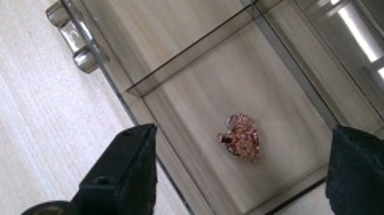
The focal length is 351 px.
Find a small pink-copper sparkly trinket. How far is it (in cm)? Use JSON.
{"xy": [241, 135], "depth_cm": 15.7}
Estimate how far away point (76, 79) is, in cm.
17.1
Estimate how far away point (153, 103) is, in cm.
16.5
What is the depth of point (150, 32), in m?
0.169
